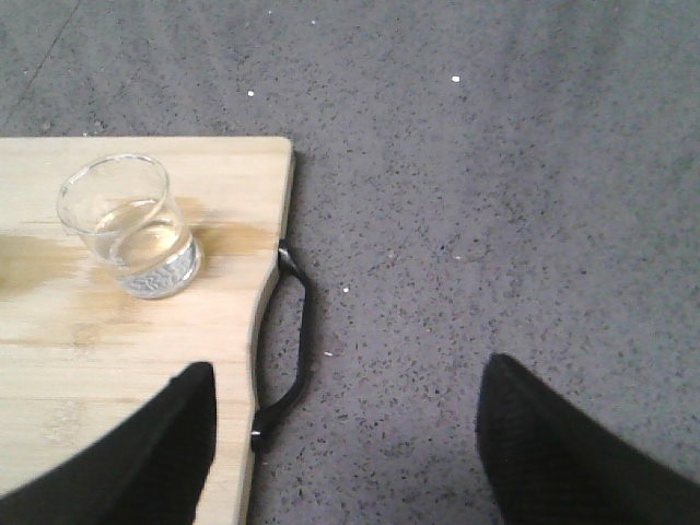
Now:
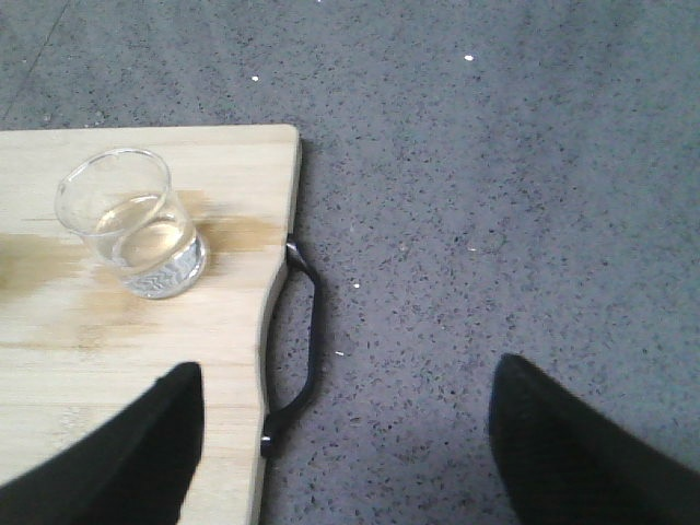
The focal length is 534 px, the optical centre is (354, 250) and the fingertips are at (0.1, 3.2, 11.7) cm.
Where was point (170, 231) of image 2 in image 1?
[166, 234]
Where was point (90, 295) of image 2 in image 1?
[85, 295]
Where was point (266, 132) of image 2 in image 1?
[260, 144]
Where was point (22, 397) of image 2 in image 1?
[16, 391]
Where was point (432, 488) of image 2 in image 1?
[416, 482]
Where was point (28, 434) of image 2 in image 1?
[22, 427]
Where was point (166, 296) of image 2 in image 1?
[161, 297]
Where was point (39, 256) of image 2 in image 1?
[37, 257]
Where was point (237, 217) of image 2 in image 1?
[231, 223]
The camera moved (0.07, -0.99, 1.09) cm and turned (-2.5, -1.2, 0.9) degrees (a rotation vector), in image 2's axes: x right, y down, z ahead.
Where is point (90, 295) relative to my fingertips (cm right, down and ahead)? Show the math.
In image 1: (85, 295)
Lens distortion: small
With the camera's turn undone = (85, 295) rotated by (2.5, 1.2, -0.9) degrees = (100, 275)
Parallax in y = 275 - 295 = -20 px
Pixels from centre = 275 - 250 = 25 px
Depth = (focal length · move down - pixels from centre · move ahead) / parallax = (534 · (-0.99) - 25 · 1.09) / (-20) = (-528.66 - 27.25) / (-20) = -555.91 / (-20) = 27.8 cm
Right of the camera ≈ -13.6 cm
Down from the camera ≈ 2.3 cm
Offset = (right, down, depth) - fingertips = (-13.6, 2.3, 27.8) - (0.1, 3.2, 11.7) = (-13.7, -0.9, 16.1) cm
Between the fingers? no
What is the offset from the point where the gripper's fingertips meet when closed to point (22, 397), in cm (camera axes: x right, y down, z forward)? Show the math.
In image 1: (16, 391)
Lens distortion: small
With the camera's turn undone = (16, 391) rotated by (2.5, 1.2, -0.9) degrees = (37, 370)
Parallax in y = 370 - 397 = -27 px
Pixels from centre = 370 - 250 = 120 px
Depth = (focal length · move down - pixels from centre · move ahead) / parallax = (534 · (-0.99) - 120 · 1.09) / (-27) = (-528.66 - 130.8) / (-27) = -659.46 / (-27) = 24.4 cm
Right of the camera ≈ -15.0 cm
Down from the camera ≈ 6.6 cm
Offset = (right, down, depth) - fingertips = (-15.0, 6.6, 24.4) - (0.1, 3.2, 11.7) = (-15.1, 3.4, 12.7) cm
Between the fingers? no
